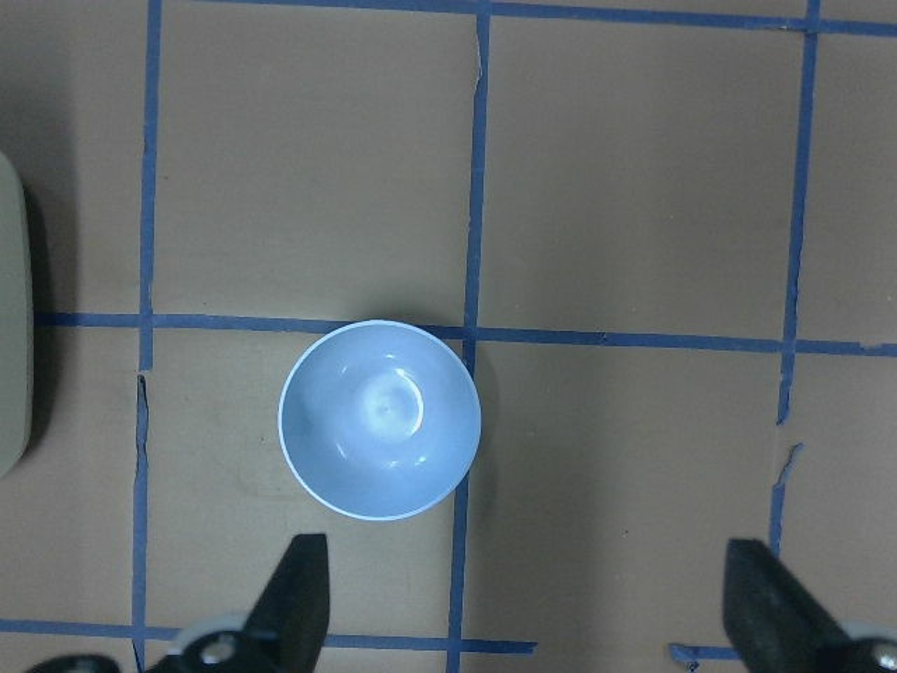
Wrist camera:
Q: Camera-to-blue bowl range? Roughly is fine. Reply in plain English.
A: 489 mm.
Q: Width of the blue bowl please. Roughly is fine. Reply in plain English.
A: My estimate is 137 mm.
